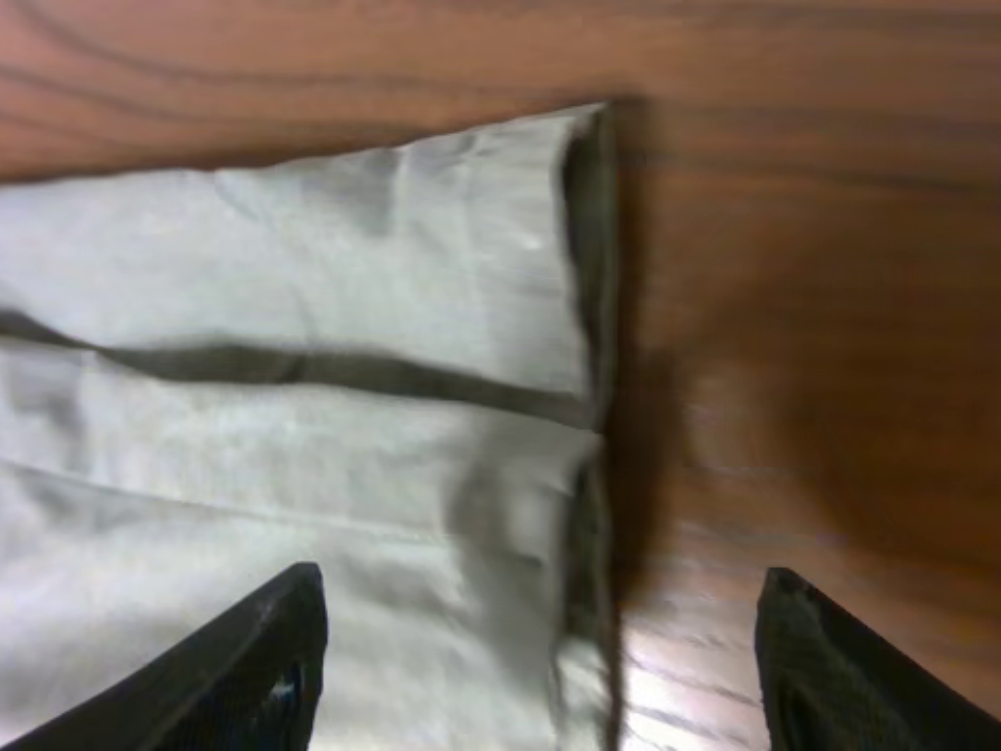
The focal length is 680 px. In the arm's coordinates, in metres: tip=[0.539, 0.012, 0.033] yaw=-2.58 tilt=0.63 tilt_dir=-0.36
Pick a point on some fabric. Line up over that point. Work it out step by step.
Fabric: pixel (240, 372)
Going straight down, the gripper lands at: (626, 564)
Error right in the image ≈ -0.099 m
Error up in the image ≈ 0.040 m
Image right, in the arm's axes = (cos(yaw), sin(yaw)) = (cos(-2.58), sin(-2.58)) = (-0.846, -0.533)
Image up, in the arm's axes = (-sin(yaw), cos(yaw)) = (0.533, -0.846)
Move = error right × image right + error up × image up = -0.099 × (-0.846, -0.533) + 0.040 × (0.533, -0.846) = (0.105, 0.019) m
New position = tip + move = (0.539, 0.012) + (0.105, 0.019) = (0.644, 0.031) m
Distance to move = √(0.105² + 0.019²) = 0.107 m
Lined up already (within 0.02 m)? 0.107 ≥ 0.02, so no
